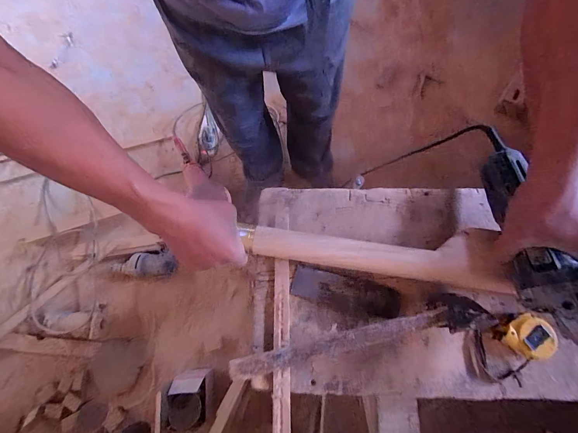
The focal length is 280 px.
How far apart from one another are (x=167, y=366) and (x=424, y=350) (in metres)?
0.95

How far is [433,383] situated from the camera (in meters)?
0.38

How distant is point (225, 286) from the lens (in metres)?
1.08

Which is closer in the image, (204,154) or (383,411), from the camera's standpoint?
(383,411)

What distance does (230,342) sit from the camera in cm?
100.5

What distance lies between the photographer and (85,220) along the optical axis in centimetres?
119.3

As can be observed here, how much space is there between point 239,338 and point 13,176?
1220mm

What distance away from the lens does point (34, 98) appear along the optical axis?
0.25 metres

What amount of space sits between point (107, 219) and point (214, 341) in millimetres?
636

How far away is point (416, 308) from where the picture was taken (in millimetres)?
411

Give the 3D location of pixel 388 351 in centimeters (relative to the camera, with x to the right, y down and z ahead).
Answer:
(13.9, 19.0, 39.3)

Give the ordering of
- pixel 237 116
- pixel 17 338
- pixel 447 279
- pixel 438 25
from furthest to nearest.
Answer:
pixel 438 25
pixel 17 338
pixel 237 116
pixel 447 279

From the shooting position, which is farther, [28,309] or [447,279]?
[28,309]

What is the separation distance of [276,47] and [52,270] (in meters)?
1.20

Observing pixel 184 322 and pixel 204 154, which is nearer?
pixel 184 322

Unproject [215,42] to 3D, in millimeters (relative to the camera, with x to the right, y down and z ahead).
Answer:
(-129, -305, 490)

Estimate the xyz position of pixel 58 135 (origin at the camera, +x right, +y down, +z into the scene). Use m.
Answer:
(-0.212, -0.075, 0.258)

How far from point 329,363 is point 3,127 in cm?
43.8

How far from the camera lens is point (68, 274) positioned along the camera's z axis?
1.10m

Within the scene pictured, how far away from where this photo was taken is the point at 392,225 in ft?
1.45

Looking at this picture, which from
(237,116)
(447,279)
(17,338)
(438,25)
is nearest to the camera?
(447,279)

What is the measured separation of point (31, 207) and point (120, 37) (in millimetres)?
972

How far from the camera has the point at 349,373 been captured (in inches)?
15.19
